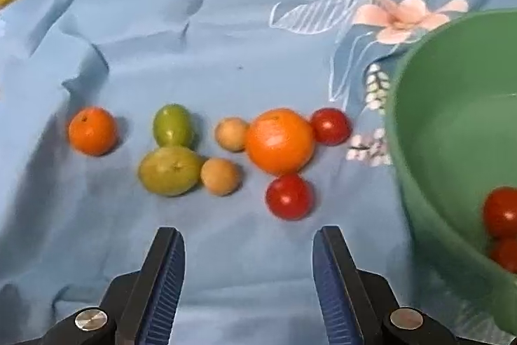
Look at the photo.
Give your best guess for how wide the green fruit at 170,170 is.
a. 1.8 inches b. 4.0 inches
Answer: a.
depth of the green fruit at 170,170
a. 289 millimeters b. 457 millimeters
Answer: a.
